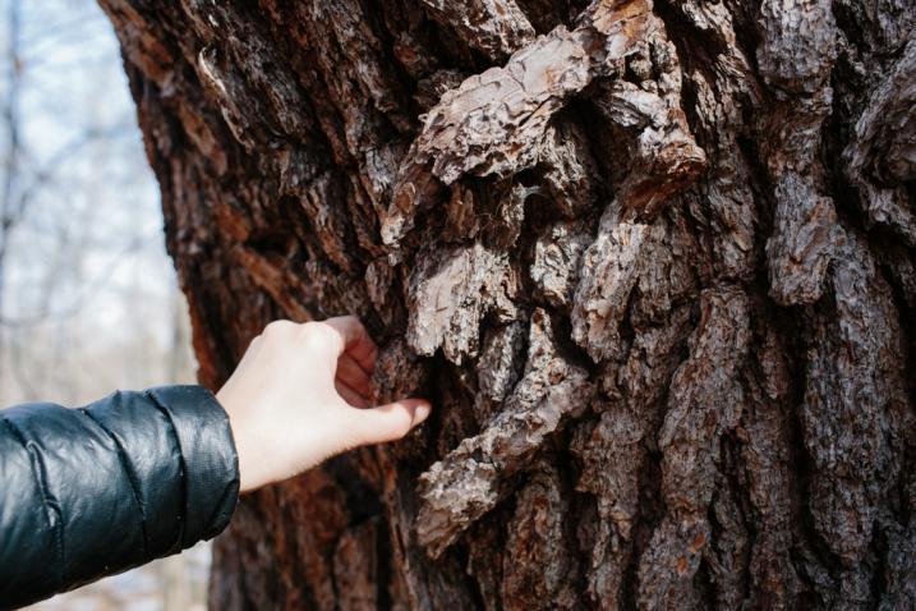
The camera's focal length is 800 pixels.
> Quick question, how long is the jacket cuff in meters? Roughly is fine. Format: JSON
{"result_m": 0.12}
